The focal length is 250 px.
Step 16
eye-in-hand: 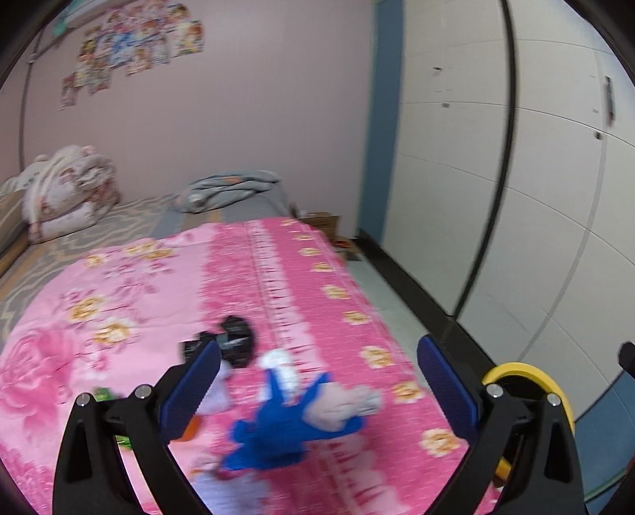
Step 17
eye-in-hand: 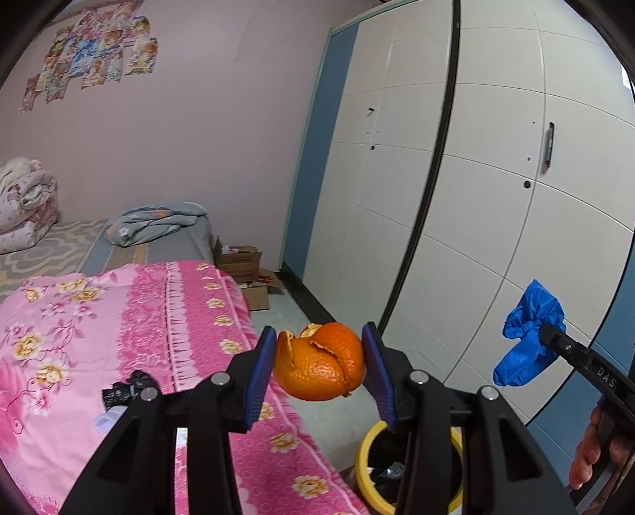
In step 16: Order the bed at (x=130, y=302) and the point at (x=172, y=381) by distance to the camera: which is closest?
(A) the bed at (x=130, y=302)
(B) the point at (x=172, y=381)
(B) the point at (x=172, y=381)
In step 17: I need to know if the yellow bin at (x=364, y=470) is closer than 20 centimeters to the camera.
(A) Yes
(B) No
(B) No
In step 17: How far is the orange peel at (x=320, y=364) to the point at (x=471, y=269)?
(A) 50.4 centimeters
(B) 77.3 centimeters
(B) 77.3 centimeters
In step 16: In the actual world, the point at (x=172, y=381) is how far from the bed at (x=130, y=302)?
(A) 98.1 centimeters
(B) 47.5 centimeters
(B) 47.5 centimeters
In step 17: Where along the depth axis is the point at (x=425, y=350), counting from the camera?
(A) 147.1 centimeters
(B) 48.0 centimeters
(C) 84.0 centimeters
(C) 84.0 centimeters
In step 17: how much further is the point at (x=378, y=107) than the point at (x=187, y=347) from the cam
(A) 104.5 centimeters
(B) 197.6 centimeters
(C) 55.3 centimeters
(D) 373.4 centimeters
(C) 55.3 centimeters
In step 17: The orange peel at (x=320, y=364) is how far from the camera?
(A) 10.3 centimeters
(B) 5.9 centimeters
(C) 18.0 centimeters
(A) 10.3 centimeters
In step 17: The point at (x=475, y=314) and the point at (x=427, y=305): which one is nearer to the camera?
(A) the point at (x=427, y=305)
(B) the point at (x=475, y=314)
(B) the point at (x=475, y=314)
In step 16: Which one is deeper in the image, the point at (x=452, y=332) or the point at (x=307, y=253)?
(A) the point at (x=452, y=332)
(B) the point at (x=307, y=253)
(A) the point at (x=452, y=332)
